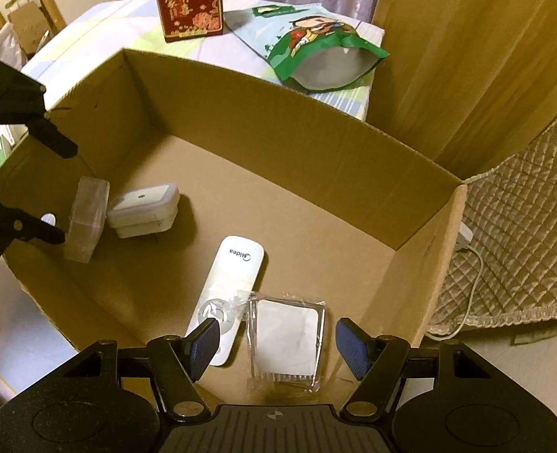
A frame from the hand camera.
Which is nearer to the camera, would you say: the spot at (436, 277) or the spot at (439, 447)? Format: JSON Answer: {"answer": "spot at (439, 447)"}
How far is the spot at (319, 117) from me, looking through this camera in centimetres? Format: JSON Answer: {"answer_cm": 19.9}
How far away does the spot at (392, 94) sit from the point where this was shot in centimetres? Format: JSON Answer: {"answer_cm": 64.4}
